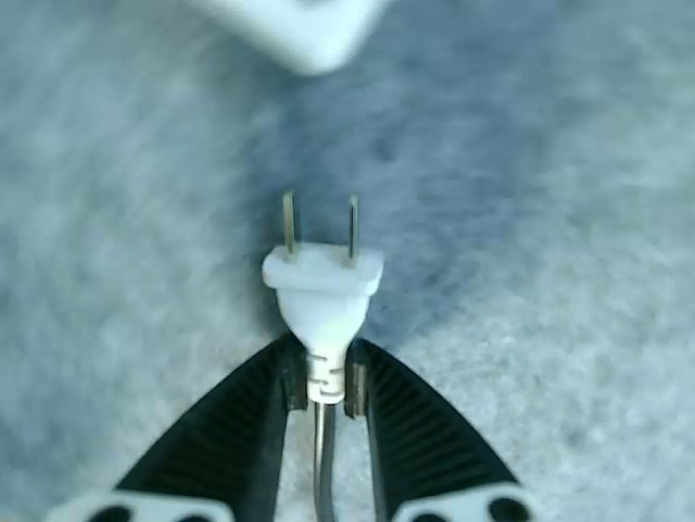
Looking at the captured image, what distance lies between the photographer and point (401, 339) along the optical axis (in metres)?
0.14

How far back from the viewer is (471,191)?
4.91 inches

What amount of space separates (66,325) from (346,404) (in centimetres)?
7.4

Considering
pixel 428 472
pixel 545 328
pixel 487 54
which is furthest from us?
pixel 545 328

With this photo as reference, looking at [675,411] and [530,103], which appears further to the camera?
[675,411]

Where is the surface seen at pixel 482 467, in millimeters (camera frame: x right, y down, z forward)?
(24, 36, 84)

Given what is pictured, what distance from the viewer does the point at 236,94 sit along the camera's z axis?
111 millimetres

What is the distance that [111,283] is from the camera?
0.12 m

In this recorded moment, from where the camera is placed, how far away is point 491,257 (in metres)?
0.13

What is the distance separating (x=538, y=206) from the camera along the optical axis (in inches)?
5.04

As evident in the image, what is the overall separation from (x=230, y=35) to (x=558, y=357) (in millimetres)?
124

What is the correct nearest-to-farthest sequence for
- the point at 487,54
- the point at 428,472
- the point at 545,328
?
the point at 428,472 < the point at 487,54 < the point at 545,328

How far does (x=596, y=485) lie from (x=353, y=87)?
0.500 ft

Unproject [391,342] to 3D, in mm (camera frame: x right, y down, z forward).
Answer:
(13, 24, 138)

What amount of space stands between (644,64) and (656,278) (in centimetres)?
6.0

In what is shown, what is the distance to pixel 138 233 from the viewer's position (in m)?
0.12

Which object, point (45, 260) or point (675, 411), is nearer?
point (45, 260)

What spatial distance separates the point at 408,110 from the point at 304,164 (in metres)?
0.03

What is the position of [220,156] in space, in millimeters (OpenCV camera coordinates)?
(-29, -24, 115)

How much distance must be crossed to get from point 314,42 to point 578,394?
0.13 metres

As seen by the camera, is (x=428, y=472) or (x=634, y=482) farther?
(x=634, y=482)

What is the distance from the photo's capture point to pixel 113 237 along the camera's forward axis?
0.12 m

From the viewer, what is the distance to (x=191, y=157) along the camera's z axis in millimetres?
115
